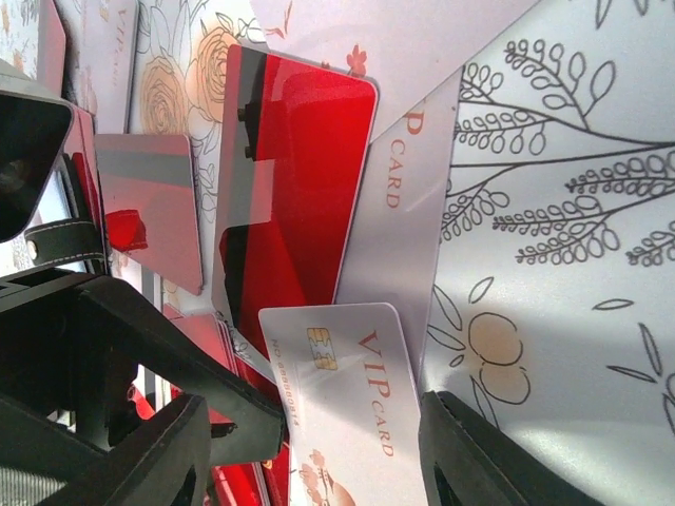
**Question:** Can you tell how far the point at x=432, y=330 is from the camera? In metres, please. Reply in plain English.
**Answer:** Roughly 0.094 m.

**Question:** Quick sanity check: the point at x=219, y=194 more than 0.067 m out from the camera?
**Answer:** Yep

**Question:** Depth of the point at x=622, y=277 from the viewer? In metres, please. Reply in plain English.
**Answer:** Roughly 0.068 m from the viewpoint.

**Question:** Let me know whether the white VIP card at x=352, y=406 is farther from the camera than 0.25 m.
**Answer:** Nope

